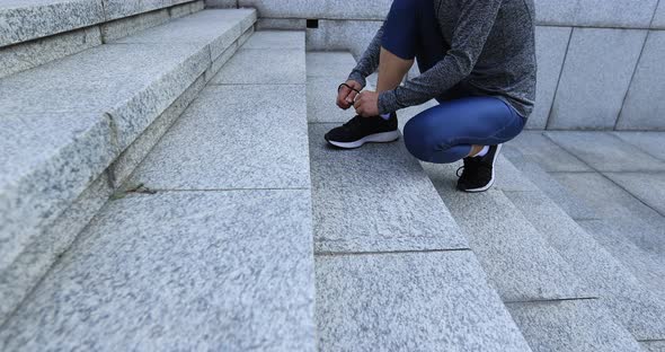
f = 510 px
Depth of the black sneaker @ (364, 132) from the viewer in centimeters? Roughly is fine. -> 191cm
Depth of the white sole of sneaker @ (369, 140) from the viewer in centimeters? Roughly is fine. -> 194cm
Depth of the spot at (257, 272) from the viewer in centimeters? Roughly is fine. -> 107cm
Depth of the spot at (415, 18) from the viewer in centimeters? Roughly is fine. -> 177cm
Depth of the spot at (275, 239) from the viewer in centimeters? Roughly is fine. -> 116cm
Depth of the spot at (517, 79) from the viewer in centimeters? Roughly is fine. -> 171cm
